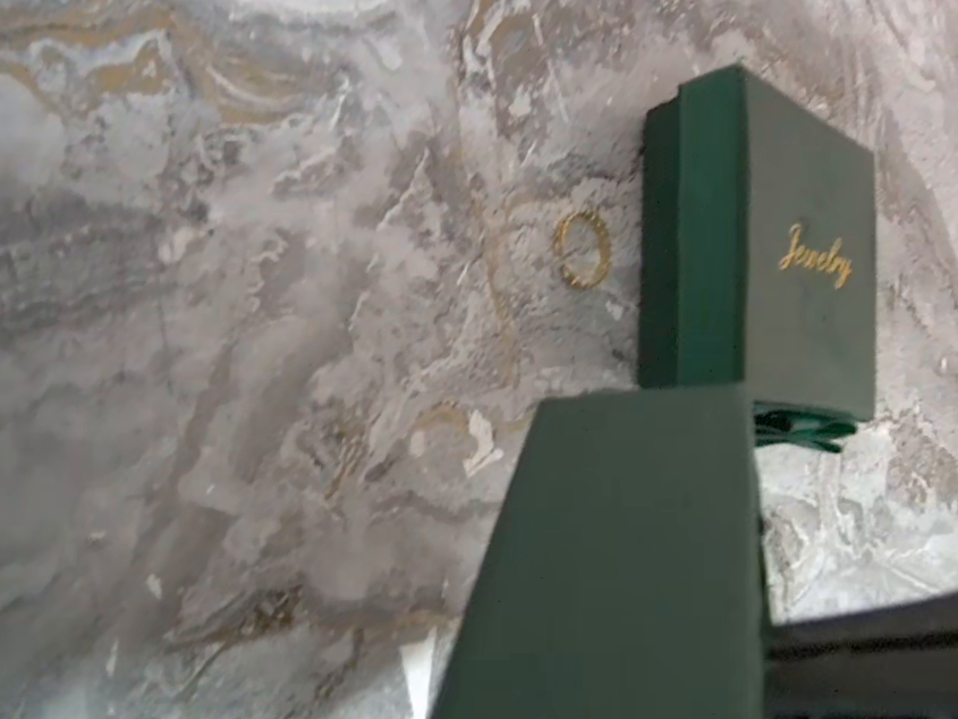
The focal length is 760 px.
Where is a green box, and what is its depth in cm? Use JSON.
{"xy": [755, 277], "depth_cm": 19.8}
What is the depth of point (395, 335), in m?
0.163
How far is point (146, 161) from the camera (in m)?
0.131
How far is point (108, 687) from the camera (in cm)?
12.3
